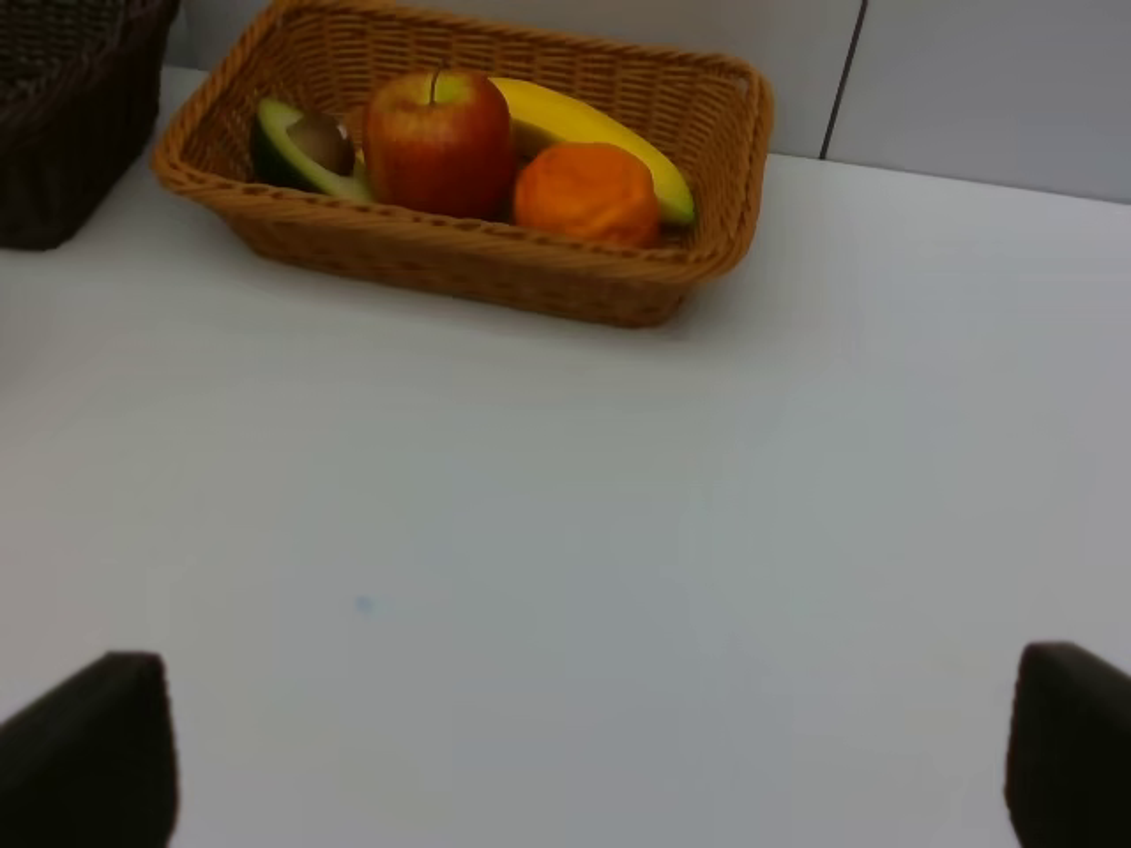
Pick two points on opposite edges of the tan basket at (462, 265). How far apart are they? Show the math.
Actual span ~ 29.4 cm
Opposite edges: (181, 110), (758, 206)
Span in pixels = sqrt((758 - 181)**2 + (206 - 110)**2) = 585 px
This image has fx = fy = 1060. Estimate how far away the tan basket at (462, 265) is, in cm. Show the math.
Depth = focal length * actual span / span in pixels = 1060 * 29.4 / 585 = 53.3 cm
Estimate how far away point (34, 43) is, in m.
0.631
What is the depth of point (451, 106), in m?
0.530
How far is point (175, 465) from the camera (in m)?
0.482
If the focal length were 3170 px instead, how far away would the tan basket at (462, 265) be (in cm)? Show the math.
Depth = focal length * actual span / span in pixels = 3170 * 29.4 / 585 = 159.3 cm
